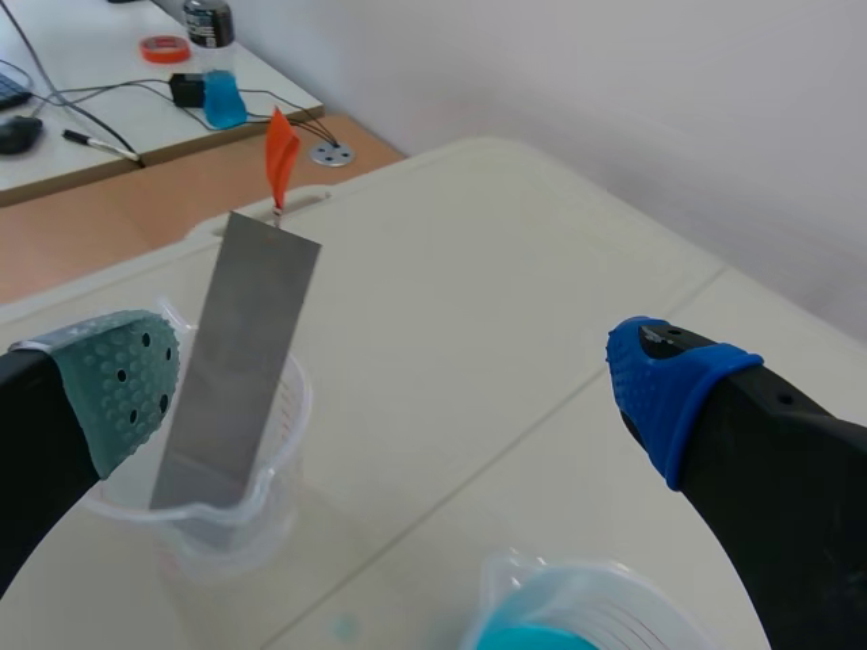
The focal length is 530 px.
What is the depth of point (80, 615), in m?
0.232
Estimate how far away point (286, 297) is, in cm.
21.9
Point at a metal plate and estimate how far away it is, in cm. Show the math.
Pixel: (327, 155)
Opposite edges: (309, 152), (353, 156)
Apparent span = sqrt((353 - 309)^2 + (156 - 152)^2) = 44 px
Physical span ≈ 7.5 cm
Distance from the camera = focal length * physical span / apparent span = 530 * 7.5 / 44 = 90.3 cm
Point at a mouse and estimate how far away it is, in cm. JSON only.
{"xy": [25, 127], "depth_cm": 78.9}
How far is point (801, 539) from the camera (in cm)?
6.8
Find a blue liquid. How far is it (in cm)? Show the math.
Pixel: (224, 104)
Opposite edges: (204, 105), (239, 93)
Apparent span = sqrt((239 - 204)^2 + (105 - 93)^2) = 37 px
Physical span ≈ 6.1 cm
Distance from the camera = focal length * physical span / apparent span = 530 * 6.1 / 37 = 87.4 cm
